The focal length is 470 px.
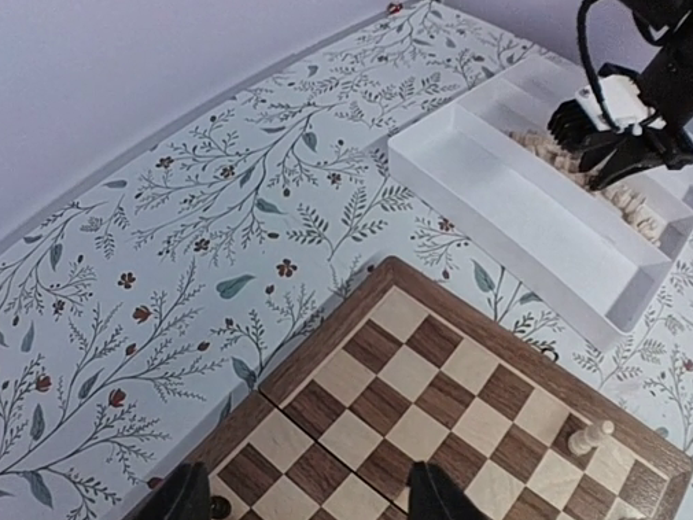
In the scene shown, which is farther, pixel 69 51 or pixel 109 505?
pixel 69 51

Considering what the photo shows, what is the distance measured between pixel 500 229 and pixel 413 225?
0.078 metres

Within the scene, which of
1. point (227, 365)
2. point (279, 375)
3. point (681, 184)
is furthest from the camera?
point (681, 184)

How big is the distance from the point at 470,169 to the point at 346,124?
0.458 ft

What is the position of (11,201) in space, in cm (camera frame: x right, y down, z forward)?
(-35.2, -6.1, 40.4)

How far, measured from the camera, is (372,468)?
0.268 meters

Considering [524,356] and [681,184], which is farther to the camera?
[681,184]

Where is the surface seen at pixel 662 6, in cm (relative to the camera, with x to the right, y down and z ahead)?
(22.5, -17.3, 24.4)

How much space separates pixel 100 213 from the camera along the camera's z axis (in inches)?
16.60

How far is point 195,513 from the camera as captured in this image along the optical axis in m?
0.086

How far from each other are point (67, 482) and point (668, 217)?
0.578m

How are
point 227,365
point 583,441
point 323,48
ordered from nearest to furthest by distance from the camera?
point 583,441 → point 227,365 → point 323,48

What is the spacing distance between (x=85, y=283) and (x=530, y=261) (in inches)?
14.91

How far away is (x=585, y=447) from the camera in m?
0.256

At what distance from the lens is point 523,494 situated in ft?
0.830

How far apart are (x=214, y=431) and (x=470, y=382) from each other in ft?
0.558

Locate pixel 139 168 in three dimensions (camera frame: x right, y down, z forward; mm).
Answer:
(-219, -97, 456)

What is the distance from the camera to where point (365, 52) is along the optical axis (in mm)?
564

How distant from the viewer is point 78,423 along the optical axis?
0.996 ft

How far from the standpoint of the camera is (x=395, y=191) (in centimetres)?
42.7

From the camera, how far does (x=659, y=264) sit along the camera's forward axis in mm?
349

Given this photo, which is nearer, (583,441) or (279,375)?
(583,441)

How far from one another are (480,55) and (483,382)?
0.444 meters
